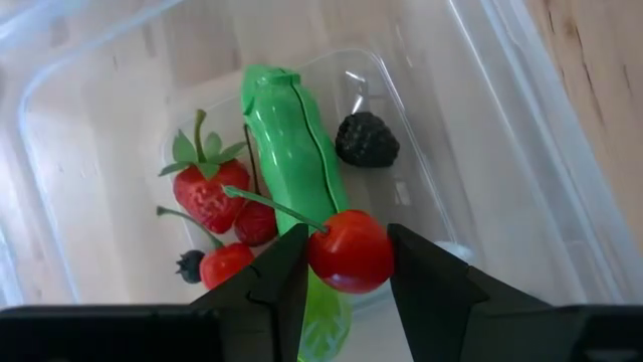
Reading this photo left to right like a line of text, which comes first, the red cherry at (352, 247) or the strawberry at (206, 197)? The strawberry.
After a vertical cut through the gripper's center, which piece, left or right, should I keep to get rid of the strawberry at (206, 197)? Right.
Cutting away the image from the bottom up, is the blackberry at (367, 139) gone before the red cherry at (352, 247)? No.
